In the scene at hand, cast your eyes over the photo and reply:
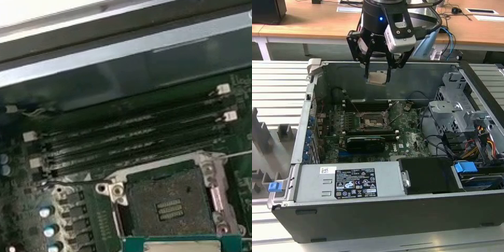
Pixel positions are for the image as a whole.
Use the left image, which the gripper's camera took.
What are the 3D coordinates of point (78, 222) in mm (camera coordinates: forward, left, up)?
(321, 35, -72)

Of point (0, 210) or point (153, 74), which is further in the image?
point (0, 210)

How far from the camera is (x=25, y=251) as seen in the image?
0.330 metres

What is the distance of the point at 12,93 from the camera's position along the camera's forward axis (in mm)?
259

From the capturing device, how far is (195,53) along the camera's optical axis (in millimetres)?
252

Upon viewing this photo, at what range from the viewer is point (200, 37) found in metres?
0.183

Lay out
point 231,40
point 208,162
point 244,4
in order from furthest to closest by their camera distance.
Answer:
point 208,162 → point 231,40 → point 244,4

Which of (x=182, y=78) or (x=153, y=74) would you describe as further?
(x=182, y=78)

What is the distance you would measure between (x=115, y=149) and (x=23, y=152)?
7.2 cm

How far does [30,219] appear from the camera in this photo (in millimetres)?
332

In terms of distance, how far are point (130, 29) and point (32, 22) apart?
0.678ft

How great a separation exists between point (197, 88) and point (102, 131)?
0.262 ft

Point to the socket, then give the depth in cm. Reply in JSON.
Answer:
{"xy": [166, 199], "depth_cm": 32.0}

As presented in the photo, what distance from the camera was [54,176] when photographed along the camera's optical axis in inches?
13.02

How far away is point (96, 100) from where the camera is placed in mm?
334

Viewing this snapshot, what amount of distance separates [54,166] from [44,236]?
0.176 feet

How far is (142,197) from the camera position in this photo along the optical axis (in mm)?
322

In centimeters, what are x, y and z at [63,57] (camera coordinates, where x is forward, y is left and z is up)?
(18.6, 2.7, 2.9)
